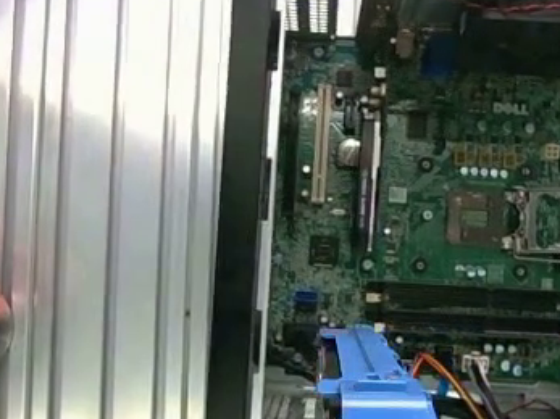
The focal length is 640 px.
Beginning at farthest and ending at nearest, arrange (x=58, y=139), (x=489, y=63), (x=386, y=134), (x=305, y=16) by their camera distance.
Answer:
(x=58, y=139) > (x=386, y=134) > (x=305, y=16) > (x=489, y=63)

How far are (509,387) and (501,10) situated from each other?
0.884 feet

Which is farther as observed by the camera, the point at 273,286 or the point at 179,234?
the point at 179,234

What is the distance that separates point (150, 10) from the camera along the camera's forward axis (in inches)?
20.26

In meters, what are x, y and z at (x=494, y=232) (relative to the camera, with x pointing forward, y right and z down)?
(0.459, 0.157, 0.017)

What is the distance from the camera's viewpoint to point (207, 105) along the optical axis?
1.657ft

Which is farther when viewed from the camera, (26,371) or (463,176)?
(26,371)

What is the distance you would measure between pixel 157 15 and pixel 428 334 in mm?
319

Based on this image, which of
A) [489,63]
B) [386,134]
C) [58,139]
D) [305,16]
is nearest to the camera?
[489,63]

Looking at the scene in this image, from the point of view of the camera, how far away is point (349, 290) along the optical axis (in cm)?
46.5

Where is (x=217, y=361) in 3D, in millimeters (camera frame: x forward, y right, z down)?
(312, -30, 75)

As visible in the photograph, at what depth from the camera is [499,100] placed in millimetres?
471

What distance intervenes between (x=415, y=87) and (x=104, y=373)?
320 millimetres

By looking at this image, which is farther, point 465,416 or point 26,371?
point 26,371

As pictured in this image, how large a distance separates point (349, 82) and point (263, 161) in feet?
0.590

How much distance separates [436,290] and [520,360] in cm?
8.1

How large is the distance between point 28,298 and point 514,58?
0.389 meters

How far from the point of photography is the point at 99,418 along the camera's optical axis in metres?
0.489

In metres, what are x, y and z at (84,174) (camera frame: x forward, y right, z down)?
(0.506, -0.149, -0.026)

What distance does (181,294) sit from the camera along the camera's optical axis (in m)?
0.493

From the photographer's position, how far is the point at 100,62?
513mm

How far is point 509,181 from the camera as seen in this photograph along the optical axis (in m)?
0.464

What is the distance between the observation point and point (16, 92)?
0.516m
